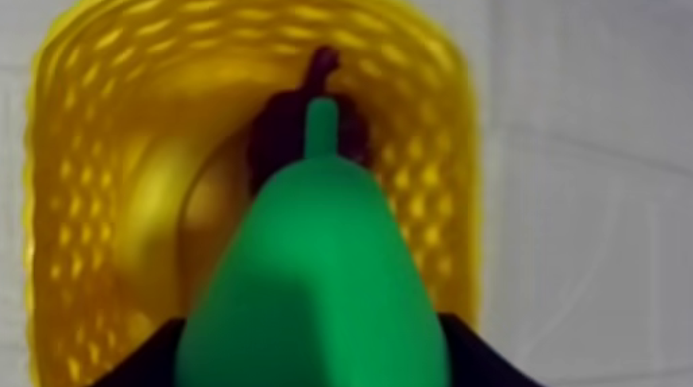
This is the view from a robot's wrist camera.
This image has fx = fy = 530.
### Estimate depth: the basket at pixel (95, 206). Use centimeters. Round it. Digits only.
21

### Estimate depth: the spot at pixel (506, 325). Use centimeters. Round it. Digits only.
32

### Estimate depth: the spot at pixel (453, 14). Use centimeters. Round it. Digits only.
32

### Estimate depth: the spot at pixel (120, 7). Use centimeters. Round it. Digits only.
18

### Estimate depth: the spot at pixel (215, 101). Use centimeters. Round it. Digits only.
27

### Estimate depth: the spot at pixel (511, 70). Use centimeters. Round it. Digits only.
33

